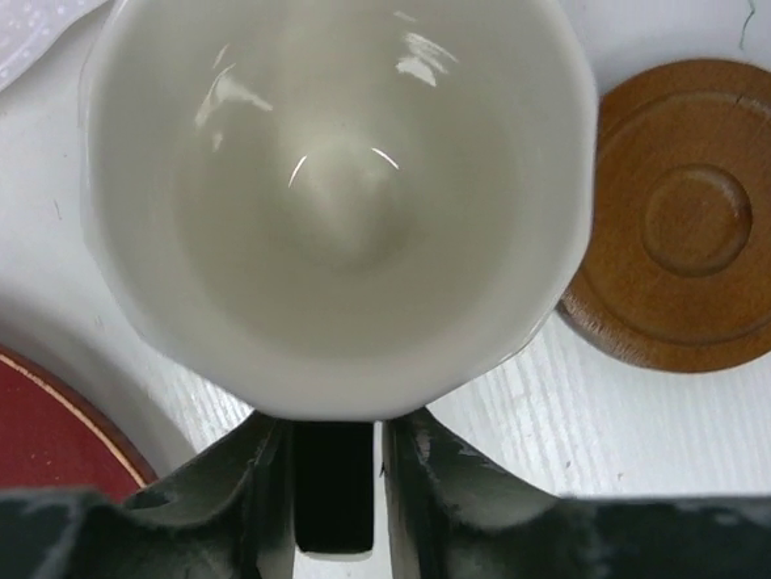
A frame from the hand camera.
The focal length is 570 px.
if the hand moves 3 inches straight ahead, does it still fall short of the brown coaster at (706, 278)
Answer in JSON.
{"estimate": false}
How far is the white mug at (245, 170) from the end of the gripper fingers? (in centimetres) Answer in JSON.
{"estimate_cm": 6.3}
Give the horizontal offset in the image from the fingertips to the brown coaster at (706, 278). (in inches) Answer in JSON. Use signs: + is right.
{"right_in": 5.1}
